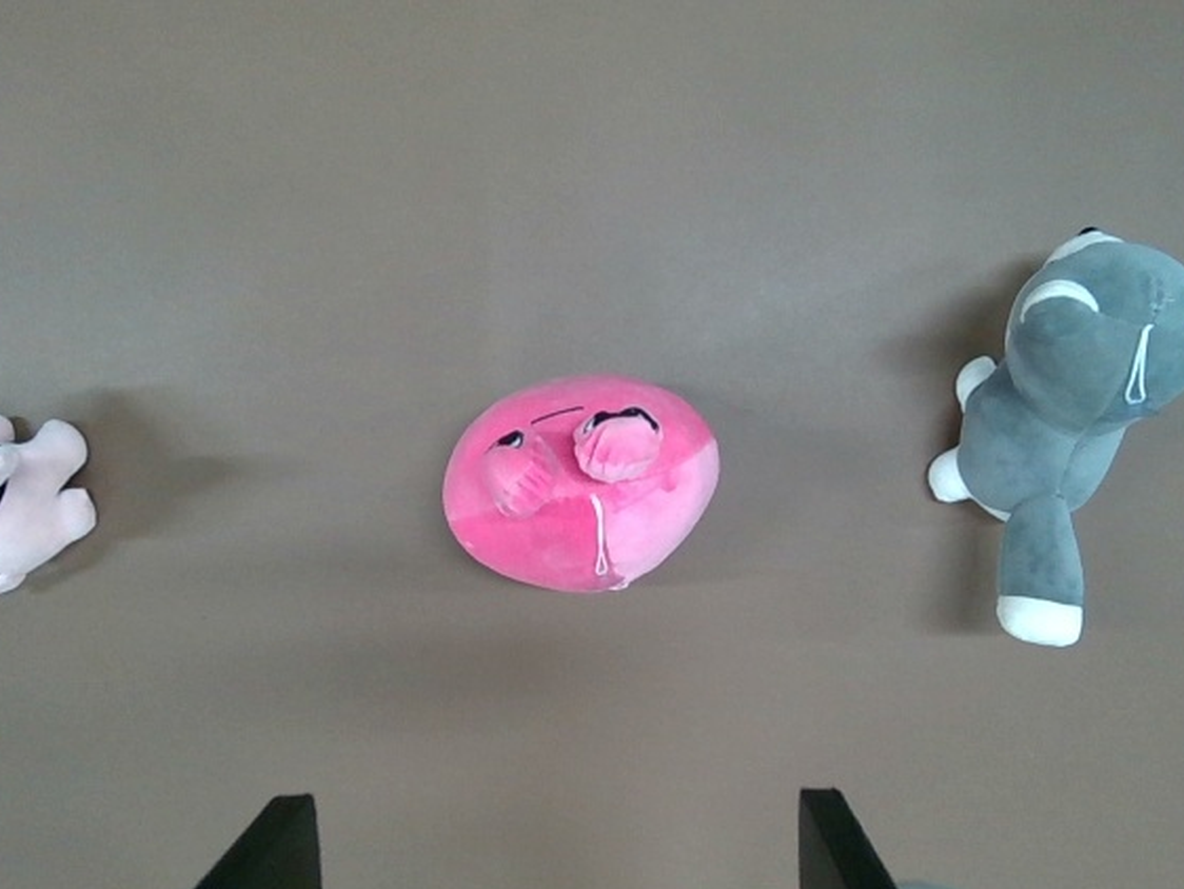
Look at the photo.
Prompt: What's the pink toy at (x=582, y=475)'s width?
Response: Approx. 7.1 inches.

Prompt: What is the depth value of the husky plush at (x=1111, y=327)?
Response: Approx. 18.6 inches.

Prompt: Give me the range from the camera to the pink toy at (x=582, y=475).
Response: Approx. 19.2 inches.

